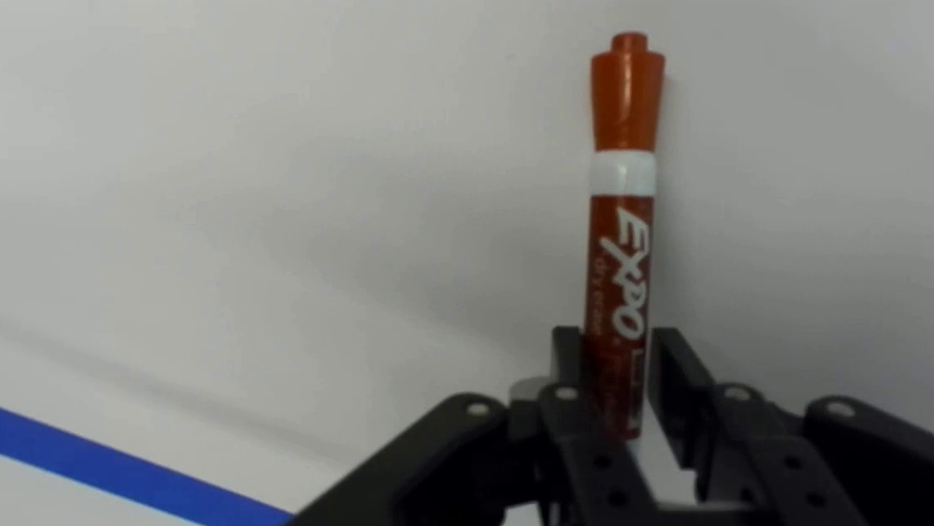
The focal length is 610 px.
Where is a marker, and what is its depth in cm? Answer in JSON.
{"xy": [626, 67], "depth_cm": 14.6}
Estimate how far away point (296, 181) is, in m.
0.175
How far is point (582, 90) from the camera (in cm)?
16.0
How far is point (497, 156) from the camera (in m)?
0.168
